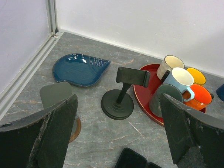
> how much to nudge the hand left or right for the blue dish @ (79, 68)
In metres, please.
left 0.150
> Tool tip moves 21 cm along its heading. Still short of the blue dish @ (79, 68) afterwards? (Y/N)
Y
